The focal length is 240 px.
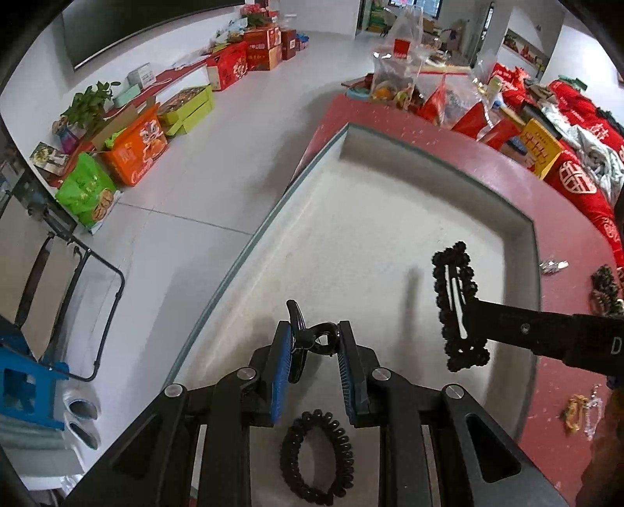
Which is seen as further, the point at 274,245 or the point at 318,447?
the point at 274,245

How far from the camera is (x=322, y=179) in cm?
19.0

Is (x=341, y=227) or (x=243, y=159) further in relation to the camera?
(x=243, y=159)

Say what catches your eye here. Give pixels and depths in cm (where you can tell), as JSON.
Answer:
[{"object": "black spiral hair tie", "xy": [317, 452]}, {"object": "white tray", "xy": [519, 218], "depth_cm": 16.8}, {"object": "beaded clip", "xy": [458, 308], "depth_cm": 12.4}]

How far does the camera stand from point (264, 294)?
0.490 feet

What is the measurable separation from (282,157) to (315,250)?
3.251ft

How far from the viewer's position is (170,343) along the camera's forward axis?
641 mm

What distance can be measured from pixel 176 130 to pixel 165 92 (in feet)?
1.13

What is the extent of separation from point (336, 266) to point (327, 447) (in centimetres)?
11.6

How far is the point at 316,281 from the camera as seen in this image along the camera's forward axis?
0.16 meters

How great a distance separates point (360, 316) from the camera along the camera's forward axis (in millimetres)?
147

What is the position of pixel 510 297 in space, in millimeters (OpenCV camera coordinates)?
(170, 27, 156)

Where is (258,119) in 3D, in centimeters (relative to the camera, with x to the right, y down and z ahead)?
(-32.1, -84.6, 117.1)

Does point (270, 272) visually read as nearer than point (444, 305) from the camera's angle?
No

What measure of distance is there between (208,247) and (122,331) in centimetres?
46.2

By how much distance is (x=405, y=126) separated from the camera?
258 mm

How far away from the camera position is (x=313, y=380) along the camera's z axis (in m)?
0.13

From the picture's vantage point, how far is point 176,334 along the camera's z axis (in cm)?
65.6
